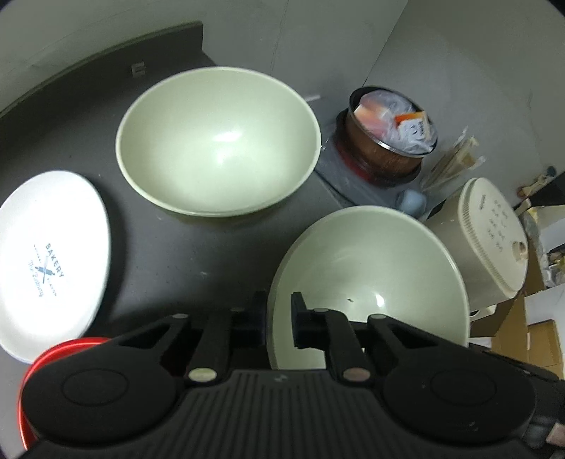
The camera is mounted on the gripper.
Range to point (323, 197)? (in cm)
25.6
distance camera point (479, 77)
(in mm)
414
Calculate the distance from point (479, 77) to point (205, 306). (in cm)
70.6
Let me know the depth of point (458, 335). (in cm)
14.4
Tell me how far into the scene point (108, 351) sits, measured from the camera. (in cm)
6.0
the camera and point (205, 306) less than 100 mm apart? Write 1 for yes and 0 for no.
0
